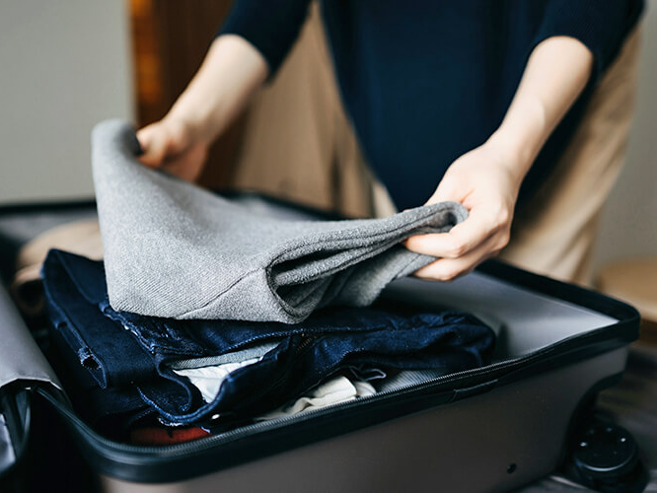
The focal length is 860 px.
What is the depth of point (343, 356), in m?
0.746
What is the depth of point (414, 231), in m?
0.811
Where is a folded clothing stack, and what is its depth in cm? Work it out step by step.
Location: (235, 302)
Endpoints: (45, 286), (491, 333)
Size in pixels = √((491 − 45)² + (333 − 286)²) = 448 px
Real size ≈ 40.1 cm
Distance from the camera = focal length × real size / size in pixels = 860 × 40.1 / 448 = 77.0 cm
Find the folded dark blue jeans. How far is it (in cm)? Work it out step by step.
Location: (220, 341)
Endpoints: (58, 333), (484, 357)
Size in pixels = √((484 − 58)² + (357 − 333)²) = 427 px
Real size ≈ 37.9 cm
Distance from the camera = focal length × real size / size in pixels = 860 × 37.9 / 427 = 76.3 cm
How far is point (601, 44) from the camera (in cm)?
101.2
